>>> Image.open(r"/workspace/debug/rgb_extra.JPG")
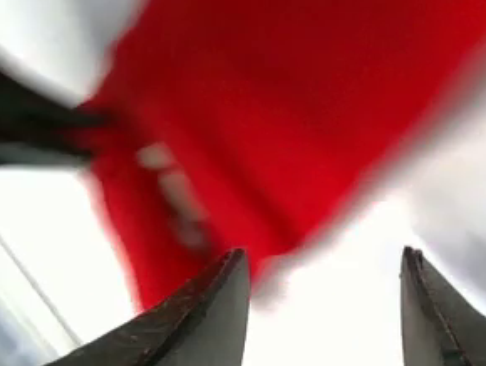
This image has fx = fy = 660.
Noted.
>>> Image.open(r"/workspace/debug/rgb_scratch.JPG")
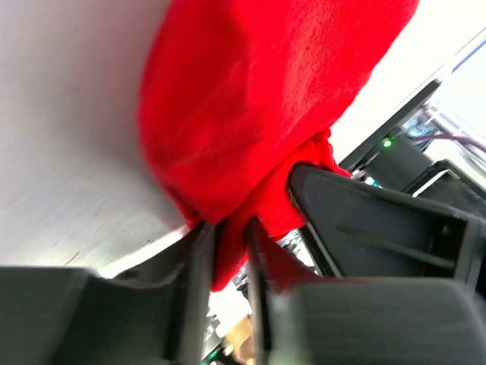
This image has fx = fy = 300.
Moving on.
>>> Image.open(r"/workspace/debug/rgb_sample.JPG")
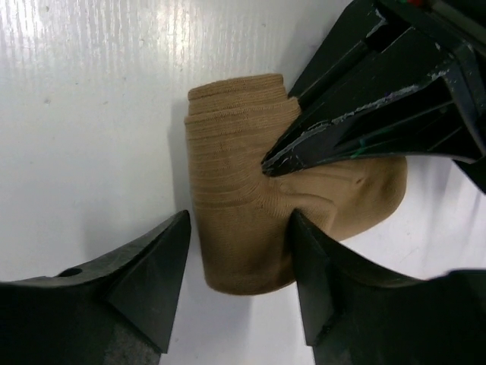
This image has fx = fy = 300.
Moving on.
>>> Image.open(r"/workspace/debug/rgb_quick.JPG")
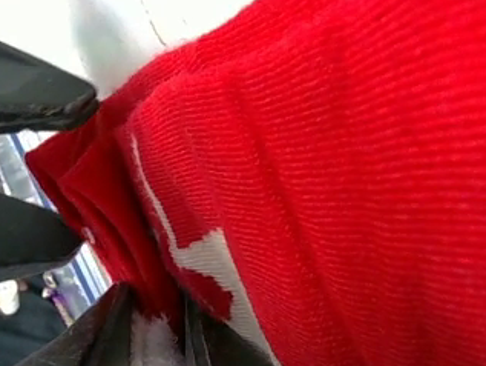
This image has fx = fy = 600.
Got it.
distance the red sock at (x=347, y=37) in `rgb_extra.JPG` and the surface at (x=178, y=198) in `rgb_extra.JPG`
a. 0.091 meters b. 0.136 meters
a
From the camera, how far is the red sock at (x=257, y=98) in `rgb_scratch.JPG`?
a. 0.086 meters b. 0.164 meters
a
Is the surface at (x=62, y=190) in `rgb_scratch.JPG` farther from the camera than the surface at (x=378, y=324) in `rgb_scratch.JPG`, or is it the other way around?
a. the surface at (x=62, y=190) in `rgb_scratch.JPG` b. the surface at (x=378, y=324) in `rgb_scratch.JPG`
a
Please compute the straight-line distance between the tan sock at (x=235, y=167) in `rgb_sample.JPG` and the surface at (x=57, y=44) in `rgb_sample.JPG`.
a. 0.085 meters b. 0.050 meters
a
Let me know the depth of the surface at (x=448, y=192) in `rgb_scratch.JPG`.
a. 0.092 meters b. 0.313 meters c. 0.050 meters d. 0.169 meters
b
